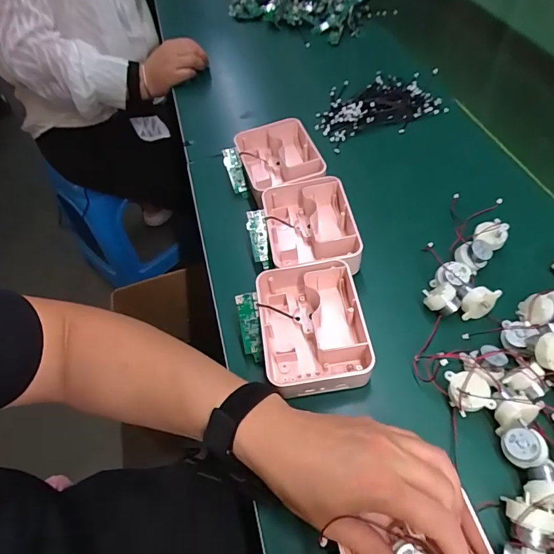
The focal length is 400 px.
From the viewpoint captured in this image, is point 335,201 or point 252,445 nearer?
point 252,445

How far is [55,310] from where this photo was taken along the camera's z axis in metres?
0.354

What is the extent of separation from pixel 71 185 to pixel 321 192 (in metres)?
0.802

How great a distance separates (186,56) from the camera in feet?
2.311

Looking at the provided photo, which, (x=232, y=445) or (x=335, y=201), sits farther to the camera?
(x=335, y=201)

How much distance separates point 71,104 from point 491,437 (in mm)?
832

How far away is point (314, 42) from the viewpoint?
2.730 feet

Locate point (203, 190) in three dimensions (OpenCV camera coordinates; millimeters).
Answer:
(-110, -130, 591)

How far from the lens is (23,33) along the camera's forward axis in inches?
25.95

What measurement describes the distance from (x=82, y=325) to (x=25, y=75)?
576 mm

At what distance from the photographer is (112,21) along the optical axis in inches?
30.52

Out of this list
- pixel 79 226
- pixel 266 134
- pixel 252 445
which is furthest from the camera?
pixel 79 226

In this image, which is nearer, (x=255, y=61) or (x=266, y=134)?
(x=266, y=134)

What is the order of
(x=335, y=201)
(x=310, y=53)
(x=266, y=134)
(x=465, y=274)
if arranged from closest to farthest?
(x=465, y=274) → (x=335, y=201) → (x=266, y=134) → (x=310, y=53)

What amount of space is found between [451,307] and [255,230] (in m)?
0.230

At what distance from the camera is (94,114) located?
763 millimetres

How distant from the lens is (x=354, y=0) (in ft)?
2.543

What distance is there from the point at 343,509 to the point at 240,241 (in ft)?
1.249

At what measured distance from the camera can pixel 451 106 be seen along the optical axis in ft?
1.973

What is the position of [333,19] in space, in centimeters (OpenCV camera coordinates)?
(11.0, -50.6, 77.7)

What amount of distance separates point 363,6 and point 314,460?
862 mm

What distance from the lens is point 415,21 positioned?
847 millimetres

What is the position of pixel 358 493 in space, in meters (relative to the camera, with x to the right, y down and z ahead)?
(0.051, 0.135, 0.247)
